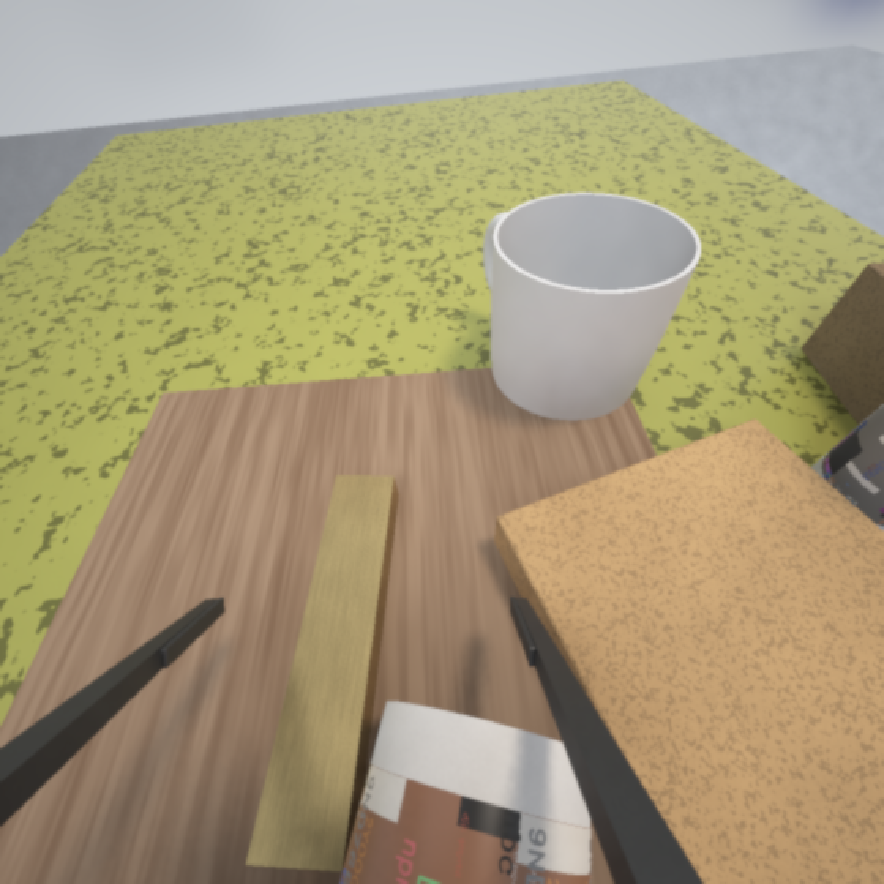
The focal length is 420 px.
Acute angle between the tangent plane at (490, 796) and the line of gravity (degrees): 85
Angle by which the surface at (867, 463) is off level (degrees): 90
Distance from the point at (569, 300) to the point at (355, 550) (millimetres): 138
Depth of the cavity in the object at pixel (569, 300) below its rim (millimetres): 77
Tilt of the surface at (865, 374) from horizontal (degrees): 90
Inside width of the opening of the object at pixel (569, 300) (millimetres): 90
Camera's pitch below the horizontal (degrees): 52
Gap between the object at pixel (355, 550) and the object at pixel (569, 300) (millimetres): 87
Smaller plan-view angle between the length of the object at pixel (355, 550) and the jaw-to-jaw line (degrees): 87
